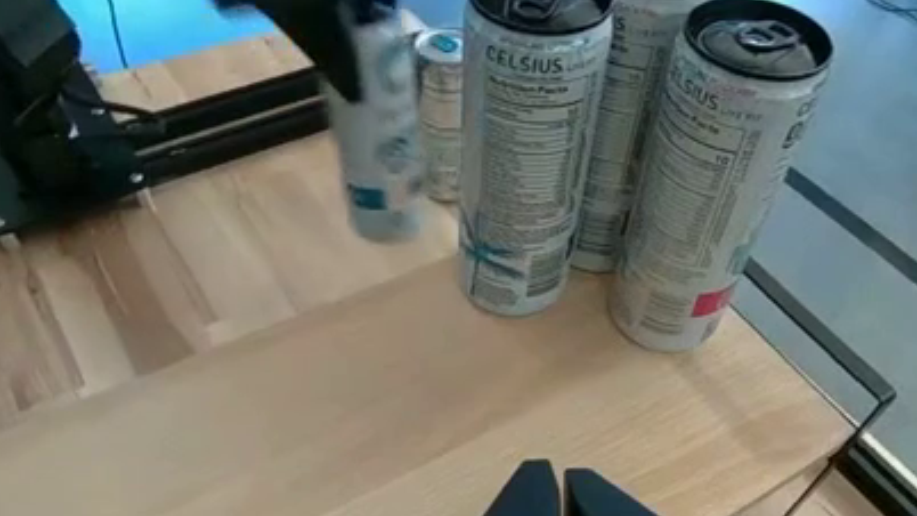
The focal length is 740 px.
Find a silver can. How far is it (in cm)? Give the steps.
Position in the image: (439, 42)
Edge pixels: (439, 30), (439, 199)
Apparent size = 199 - 30 = 169 px
Real size ≈ 13.9 cm
Depth = focal length × real size / apparent size = 740 × 13.9 / 169 = 60.9 cm
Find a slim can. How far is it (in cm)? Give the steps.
Position in the image: (372, 124)
Edge pixels: (362, 14), (384, 241)
Apparent size = √((384 - 362)² + (241 - 14)²) = 228 px
Real size ≈ 15.2 cm
Depth = focal length × real size / apparent size = 740 × 15.2 / 228 = 49.3 cm
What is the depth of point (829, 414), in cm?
36.1
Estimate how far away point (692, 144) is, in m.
0.280
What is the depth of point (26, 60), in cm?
50.5
